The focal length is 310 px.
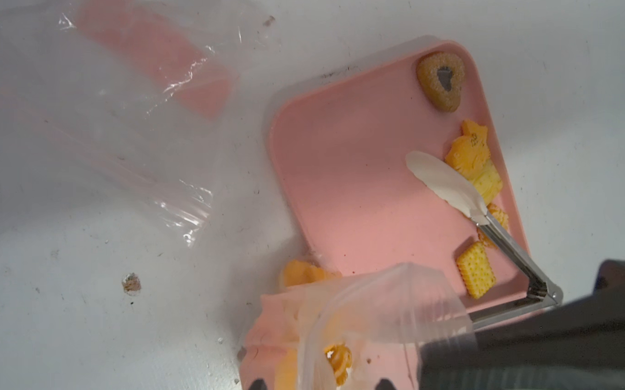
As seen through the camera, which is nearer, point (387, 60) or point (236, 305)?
point (236, 305)

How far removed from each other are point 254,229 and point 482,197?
0.214 metres

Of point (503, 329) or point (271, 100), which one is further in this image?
point (271, 100)

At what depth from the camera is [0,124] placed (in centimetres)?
12.5

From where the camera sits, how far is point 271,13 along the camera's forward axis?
0.589ft

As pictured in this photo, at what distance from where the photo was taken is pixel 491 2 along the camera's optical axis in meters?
0.279

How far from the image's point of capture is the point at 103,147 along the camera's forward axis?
14.3cm

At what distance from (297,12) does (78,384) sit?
22.1cm

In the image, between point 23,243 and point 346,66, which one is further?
point 346,66

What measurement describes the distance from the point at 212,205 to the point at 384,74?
0.477ft

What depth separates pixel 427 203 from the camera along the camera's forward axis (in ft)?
0.843

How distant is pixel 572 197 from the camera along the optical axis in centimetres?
39.3

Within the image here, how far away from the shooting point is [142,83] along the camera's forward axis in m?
0.148

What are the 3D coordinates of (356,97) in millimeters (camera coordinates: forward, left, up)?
(211, -30, 61)

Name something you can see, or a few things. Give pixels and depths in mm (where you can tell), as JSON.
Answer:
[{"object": "crumb", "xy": [131, 284], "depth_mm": 152}, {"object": "fish", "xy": [468, 151], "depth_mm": 269}, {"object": "brown heart cookie", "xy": [439, 82], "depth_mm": 246}, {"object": "square cracker", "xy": [475, 275], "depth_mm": 288}, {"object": "clear resealable bag", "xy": [366, 314]}]

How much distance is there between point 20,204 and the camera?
13.1 centimetres

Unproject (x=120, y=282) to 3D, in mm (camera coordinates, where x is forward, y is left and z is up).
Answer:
(149, 96, -42)

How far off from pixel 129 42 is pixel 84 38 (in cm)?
1.7
